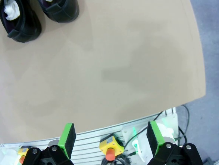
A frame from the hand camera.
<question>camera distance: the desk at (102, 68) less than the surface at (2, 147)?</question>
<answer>yes</answer>
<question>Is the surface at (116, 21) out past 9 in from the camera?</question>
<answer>yes</answer>
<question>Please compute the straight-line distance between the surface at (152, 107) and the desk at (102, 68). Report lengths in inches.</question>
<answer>7 in</answer>
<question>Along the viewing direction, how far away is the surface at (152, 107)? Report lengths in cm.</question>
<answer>36 cm</answer>
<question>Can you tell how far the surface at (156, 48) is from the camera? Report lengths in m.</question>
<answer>0.32 m</answer>
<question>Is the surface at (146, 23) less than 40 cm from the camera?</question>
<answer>yes</answer>
